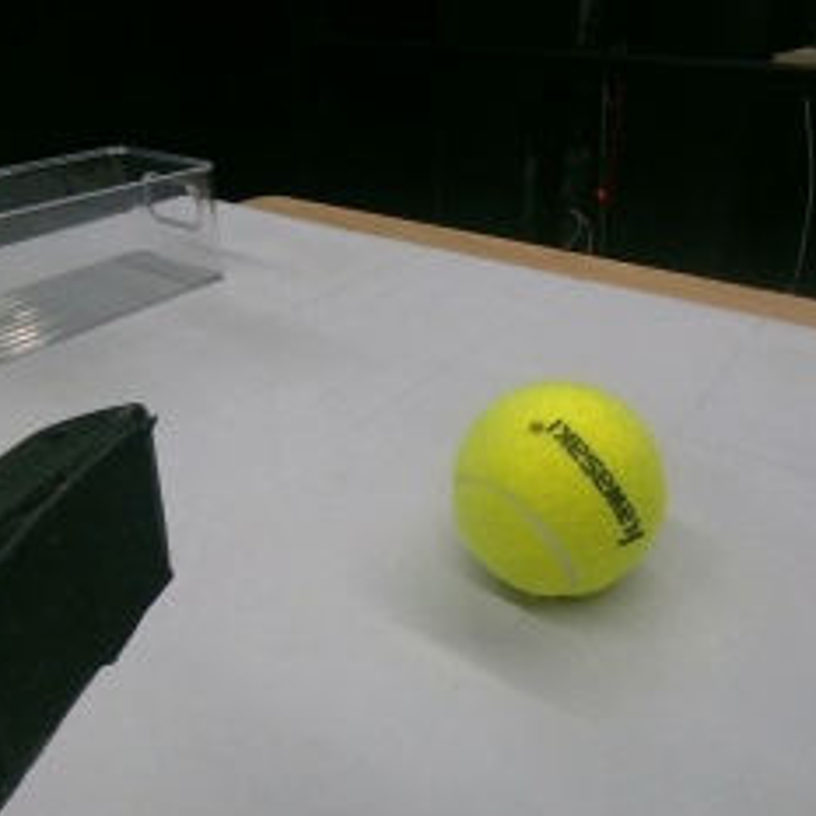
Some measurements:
Prompt: If one sentence says the tennis ball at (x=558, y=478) is not left of centre and another says the tennis ball is not right of centre, which sentence is correct, the second or the first?
Response: The first

Prompt: For the tennis ball to come early in a sideways sweep across the picture, which side should the sweep start on, right or left?
Response: Right

